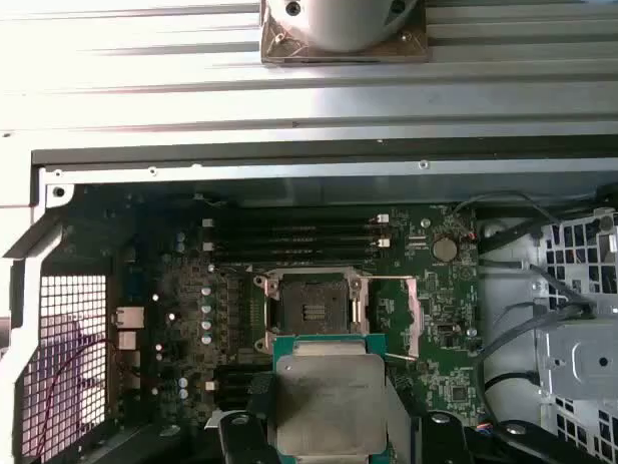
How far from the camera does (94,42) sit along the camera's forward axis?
1.297ft

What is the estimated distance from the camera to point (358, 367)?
157 mm

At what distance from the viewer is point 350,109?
1.251ft

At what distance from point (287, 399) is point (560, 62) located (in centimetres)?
39.8

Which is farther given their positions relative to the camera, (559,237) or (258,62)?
(258,62)

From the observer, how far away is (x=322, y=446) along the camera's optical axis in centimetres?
15.4

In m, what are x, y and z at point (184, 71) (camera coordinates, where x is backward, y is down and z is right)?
(-0.392, -0.158, -0.123)

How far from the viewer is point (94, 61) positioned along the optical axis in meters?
0.393

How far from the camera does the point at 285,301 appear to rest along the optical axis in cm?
34.1

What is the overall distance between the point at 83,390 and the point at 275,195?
19.9 centimetres

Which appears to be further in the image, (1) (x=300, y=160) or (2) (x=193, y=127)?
(2) (x=193, y=127)

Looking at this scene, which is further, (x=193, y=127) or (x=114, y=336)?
(x=193, y=127)

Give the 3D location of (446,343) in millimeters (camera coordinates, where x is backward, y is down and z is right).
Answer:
(-335, 94, 116)

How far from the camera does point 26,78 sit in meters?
0.390

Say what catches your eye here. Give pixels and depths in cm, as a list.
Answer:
- cpu (330, 410): 15.5 cm

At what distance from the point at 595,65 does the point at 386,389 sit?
0.388 m

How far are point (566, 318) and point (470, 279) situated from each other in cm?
8.3

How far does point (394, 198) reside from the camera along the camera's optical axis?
0.329m
